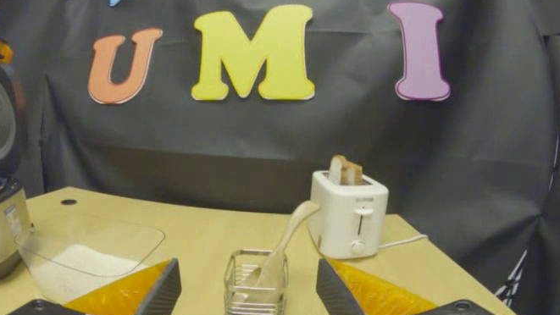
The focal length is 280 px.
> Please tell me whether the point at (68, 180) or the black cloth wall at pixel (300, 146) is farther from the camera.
The point at (68, 180), I'd say.
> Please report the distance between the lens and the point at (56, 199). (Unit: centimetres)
Around 67.3 centimetres.
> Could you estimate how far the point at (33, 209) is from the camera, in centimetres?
Roughly 54.8 centimetres.
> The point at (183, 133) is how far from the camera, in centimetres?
The depth is 75.5 centimetres.
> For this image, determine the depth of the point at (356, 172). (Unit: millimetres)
I'd estimate 551 millimetres.
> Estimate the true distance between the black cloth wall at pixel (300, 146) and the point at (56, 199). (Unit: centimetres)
Around 78.5 centimetres, point to point.
